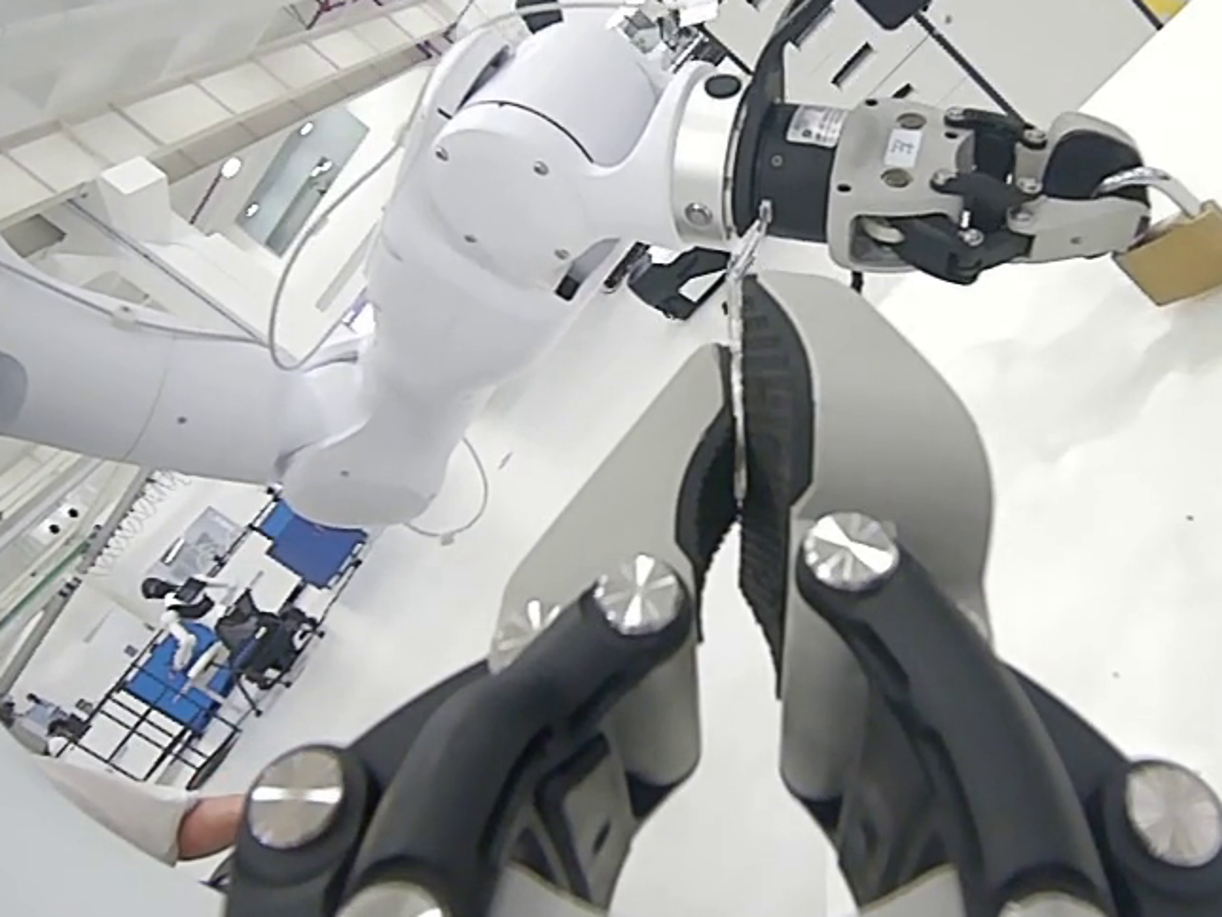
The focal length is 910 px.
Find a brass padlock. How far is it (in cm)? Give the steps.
Pixel: (1185, 256)
Endpoints: (1128, 274), (1205, 201)
Apparent size = sqrt((1205 - 1128)^2 + (274 - 201)^2) = 106 px
Real size: about 3.9 cm
Depth = focal length * real size / apparent size = 910 * 3.9 / 106 = 33.5 cm
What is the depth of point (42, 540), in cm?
482.2
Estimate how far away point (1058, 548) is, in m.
0.339
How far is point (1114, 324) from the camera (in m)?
0.400
